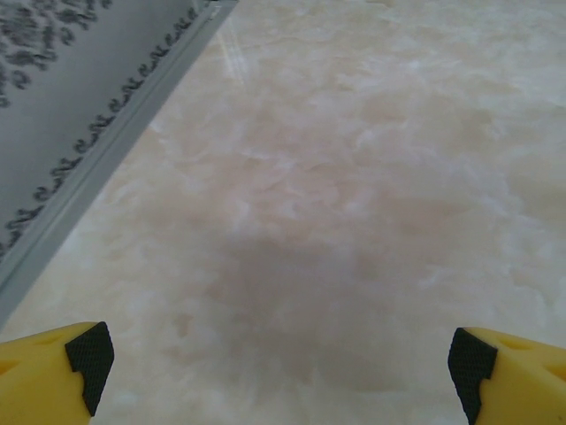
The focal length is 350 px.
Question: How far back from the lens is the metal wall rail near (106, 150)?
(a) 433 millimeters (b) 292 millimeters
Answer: (b) 292 millimeters

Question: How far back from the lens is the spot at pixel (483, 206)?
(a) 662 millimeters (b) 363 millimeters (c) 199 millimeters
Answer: (c) 199 millimeters

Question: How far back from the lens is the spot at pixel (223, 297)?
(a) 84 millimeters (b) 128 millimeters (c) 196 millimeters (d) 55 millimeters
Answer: (c) 196 millimeters

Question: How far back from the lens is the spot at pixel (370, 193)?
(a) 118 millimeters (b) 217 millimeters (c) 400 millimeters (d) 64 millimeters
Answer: (b) 217 millimeters

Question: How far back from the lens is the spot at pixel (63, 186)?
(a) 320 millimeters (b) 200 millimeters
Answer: (a) 320 millimeters

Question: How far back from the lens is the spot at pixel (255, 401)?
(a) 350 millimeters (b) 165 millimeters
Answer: (b) 165 millimeters

